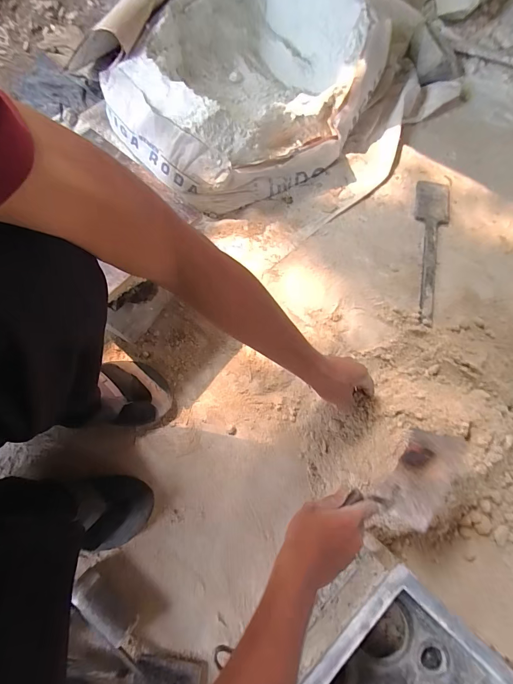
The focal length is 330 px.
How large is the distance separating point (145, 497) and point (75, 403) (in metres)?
0.21

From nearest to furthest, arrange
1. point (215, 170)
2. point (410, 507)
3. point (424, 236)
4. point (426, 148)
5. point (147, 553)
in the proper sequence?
1. point (410, 507)
2. point (147, 553)
3. point (215, 170)
4. point (424, 236)
5. point (426, 148)

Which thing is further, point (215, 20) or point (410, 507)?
point (215, 20)

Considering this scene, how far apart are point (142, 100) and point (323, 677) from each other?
2.912 ft

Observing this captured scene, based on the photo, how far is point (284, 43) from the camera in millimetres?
767

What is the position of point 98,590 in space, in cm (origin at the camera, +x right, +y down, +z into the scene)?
(-23.3, 36.4, 46.0)

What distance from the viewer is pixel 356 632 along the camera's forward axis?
0.39 metres

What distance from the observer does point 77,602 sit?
1.462 ft

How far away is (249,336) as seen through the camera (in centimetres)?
39.2

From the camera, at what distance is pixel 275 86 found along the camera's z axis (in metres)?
0.74

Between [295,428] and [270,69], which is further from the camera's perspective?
[270,69]

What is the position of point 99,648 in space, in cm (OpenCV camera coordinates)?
(-23.7, 45.7, 46.7)

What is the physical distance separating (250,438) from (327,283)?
0.32 meters

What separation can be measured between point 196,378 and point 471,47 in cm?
99.0

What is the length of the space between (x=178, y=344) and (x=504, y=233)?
67.1 cm

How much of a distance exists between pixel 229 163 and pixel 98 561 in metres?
0.71

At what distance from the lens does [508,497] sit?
0.54 meters

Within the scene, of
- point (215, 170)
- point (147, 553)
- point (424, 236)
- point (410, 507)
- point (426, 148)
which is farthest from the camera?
point (426, 148)

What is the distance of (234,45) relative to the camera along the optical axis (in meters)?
0.73

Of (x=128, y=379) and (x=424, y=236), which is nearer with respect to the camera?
(x=128, y=379)

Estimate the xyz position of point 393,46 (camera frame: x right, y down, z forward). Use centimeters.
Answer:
(30.0, -66.3, 79.2)

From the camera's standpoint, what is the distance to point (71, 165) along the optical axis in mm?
184

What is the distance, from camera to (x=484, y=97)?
2.621 feet
